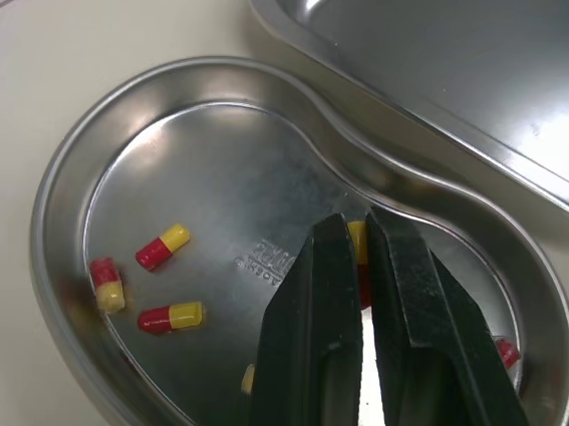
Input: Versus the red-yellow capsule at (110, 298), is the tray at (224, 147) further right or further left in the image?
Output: Right.
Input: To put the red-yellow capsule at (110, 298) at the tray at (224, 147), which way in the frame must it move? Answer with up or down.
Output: Up.
